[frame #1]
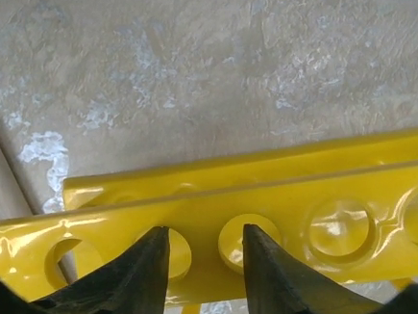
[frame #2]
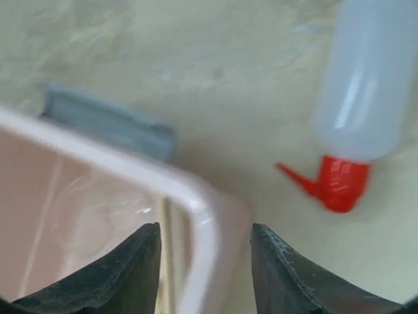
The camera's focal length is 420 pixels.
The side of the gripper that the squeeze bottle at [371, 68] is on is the right.
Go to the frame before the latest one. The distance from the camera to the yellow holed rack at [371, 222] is 0.143 metres.
